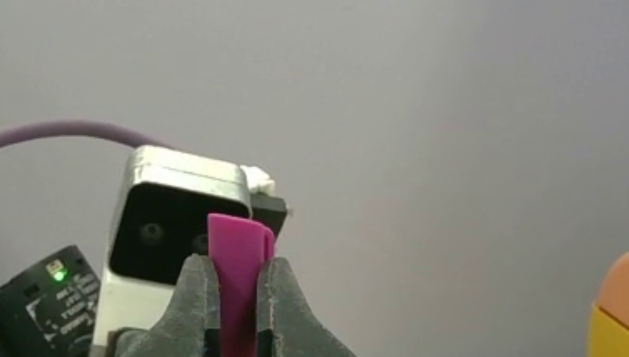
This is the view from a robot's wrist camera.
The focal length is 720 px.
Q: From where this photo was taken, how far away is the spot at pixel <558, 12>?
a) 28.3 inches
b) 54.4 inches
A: a)
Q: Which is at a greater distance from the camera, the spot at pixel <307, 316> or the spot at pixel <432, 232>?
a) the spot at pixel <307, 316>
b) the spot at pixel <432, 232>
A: b)
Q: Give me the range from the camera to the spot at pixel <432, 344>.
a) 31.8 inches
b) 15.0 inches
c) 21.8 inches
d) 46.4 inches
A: a)
